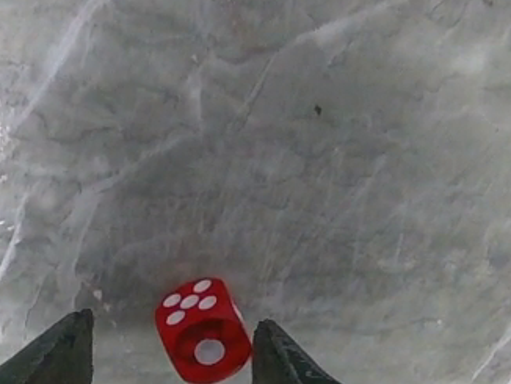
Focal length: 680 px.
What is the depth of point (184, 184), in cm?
14.6
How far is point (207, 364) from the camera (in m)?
0.15
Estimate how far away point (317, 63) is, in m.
0.14
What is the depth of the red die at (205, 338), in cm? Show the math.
Real size ≈ 2.3 cm
Endpoints: (180, 287), (225, 378)
Size in pixels = √((225 - 180)² + (378 - 287)²) = 102 px
Distance = focal length · real size / size in pixels = 680 · 2.3 / 102 = 15.3 cm
